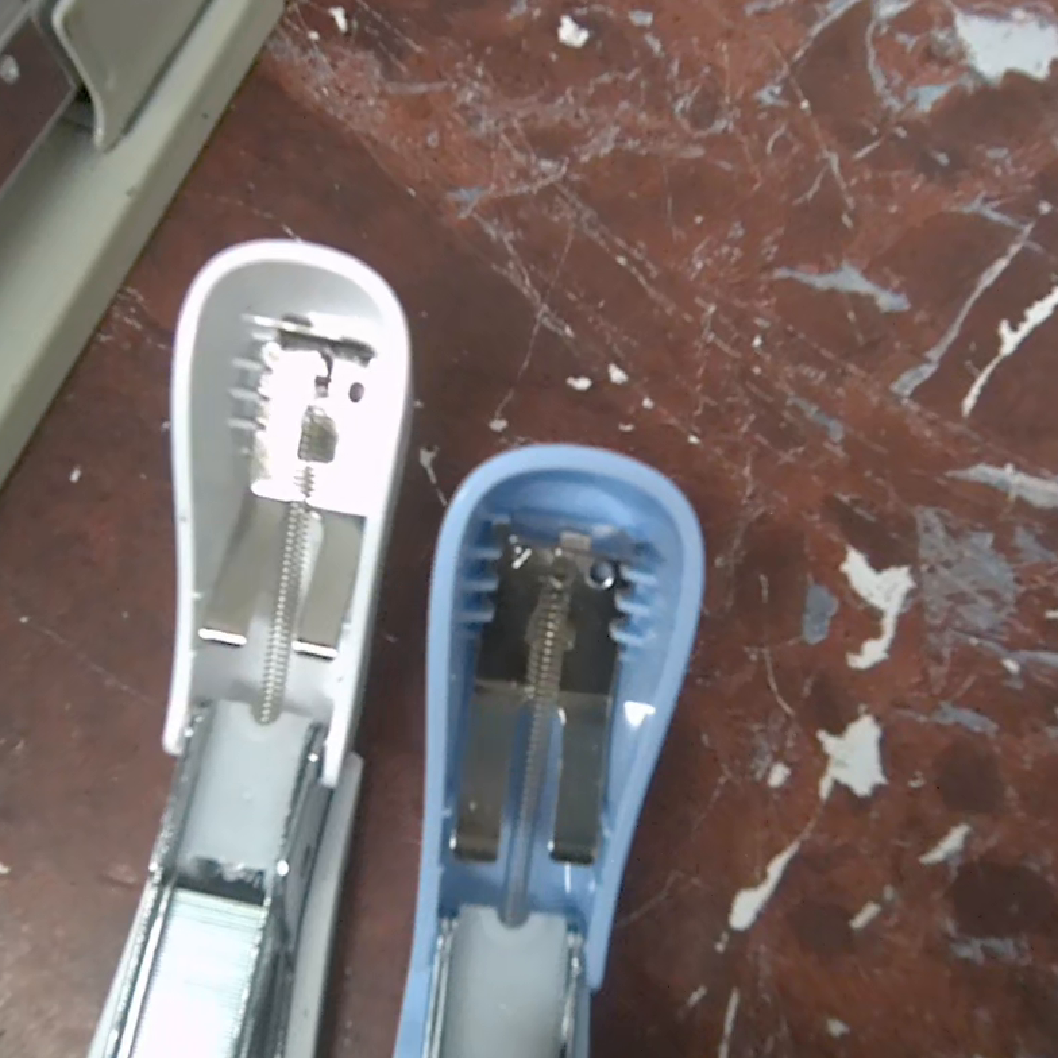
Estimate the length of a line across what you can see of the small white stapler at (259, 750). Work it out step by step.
Physical span ≈ 2.5 cm
Edges: (163, 737), (360, 764)
Apparent span = √((360 - 163)² + (764 - 737)²) = 199 px
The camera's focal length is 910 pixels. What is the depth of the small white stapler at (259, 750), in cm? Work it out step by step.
Distance = focal length × physical span / apparent span = 910 × 2.5 / 199 = 11.4 cm
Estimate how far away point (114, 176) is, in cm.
14.7
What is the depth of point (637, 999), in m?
0.122
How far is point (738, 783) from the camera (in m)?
0.129
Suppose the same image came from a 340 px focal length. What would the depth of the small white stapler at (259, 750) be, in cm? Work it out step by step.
Distance = focal length × physical span / apparent span = 340 × 2.5 / 199 = 4.3 cm
